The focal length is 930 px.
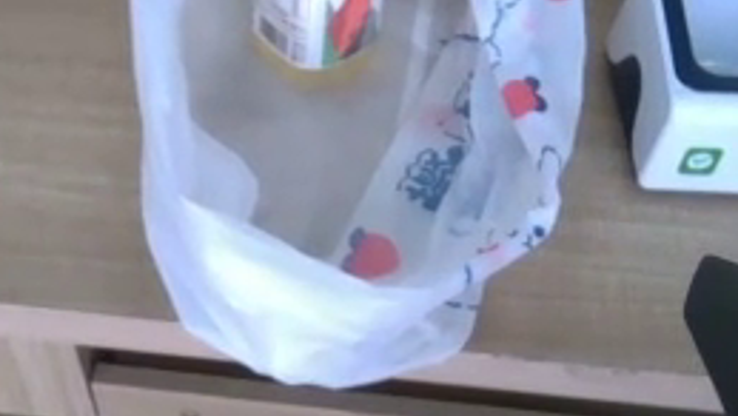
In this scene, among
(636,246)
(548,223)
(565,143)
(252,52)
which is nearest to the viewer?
(548,223)

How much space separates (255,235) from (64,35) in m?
0.253

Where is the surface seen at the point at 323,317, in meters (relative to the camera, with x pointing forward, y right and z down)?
(0.344, -0.017, 0.041)

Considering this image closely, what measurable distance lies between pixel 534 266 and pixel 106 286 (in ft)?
0.661

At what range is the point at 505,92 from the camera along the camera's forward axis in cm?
46.6

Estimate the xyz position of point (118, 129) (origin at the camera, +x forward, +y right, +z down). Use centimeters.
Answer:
(48.6, -13.0, -4.0)

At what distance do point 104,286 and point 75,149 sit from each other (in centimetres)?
8.9

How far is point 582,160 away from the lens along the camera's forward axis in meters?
0.511

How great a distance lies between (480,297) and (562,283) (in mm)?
49

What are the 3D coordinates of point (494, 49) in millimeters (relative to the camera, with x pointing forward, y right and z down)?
(489, 59, -75)

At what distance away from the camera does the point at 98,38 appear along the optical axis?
530 millimetres

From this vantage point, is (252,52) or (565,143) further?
(252,52)

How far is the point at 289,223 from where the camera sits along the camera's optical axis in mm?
454

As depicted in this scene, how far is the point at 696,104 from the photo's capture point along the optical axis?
46.6 centimetres

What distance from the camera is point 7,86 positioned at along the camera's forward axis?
497 millimetres

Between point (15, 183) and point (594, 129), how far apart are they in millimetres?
300

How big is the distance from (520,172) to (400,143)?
7.8 centimetres

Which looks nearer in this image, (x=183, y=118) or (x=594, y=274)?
(x=183, y=118)

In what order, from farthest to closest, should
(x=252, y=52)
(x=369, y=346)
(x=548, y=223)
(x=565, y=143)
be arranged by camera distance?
(x=252, y=52), (x=565, y=143), (x=548, y=223), (x=369, y=346)

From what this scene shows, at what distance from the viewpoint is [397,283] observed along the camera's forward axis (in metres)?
0.428

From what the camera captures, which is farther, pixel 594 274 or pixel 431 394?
pixel 431 394

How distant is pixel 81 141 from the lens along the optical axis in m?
0.478

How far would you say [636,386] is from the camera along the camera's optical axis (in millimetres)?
438
